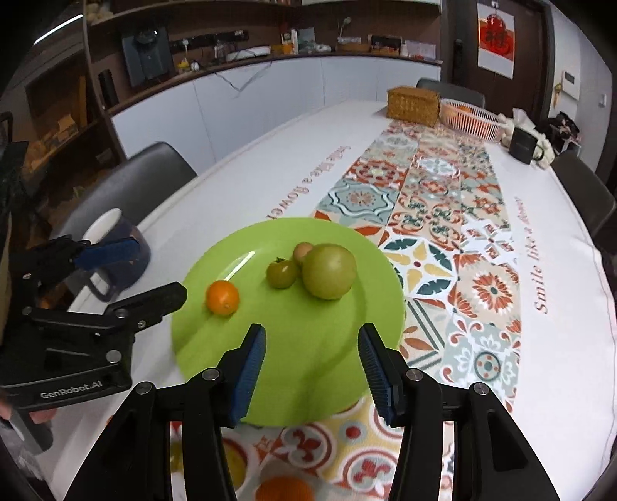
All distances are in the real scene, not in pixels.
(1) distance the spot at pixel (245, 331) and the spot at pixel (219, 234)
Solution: 6.3 inches.
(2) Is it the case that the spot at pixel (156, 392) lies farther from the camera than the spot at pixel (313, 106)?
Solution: No.
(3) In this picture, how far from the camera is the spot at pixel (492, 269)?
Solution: 9.1 inches.
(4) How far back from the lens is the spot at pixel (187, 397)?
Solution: 2.4 inches.
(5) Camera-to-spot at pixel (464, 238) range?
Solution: 10.5 inches.
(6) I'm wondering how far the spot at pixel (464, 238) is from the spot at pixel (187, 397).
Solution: 12.8 inches.
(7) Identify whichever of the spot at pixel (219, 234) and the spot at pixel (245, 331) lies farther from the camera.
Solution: The spot at pixel (219, 234).
